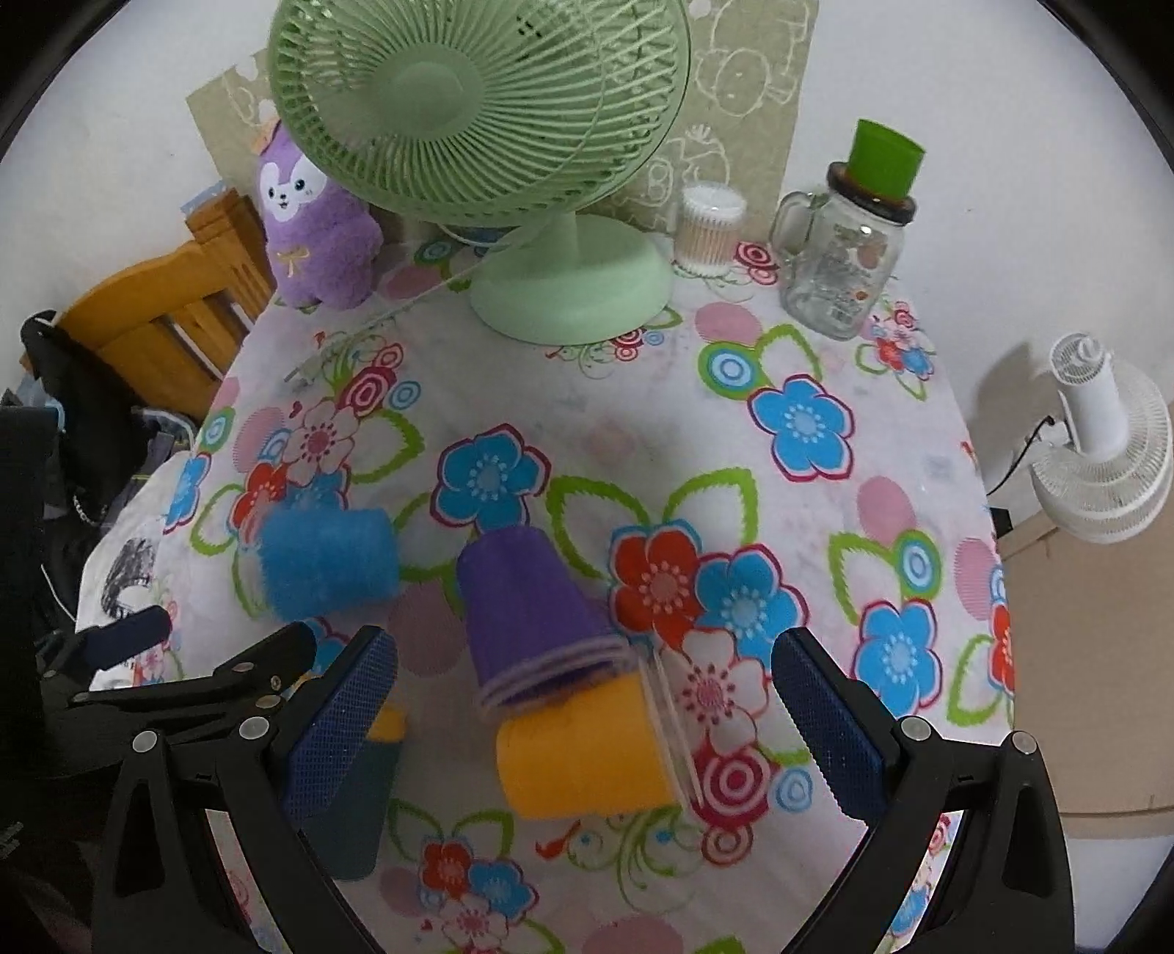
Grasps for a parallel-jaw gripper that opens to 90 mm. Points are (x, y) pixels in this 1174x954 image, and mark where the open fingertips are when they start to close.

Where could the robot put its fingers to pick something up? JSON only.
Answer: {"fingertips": [[467, 696], [655, 644]]}

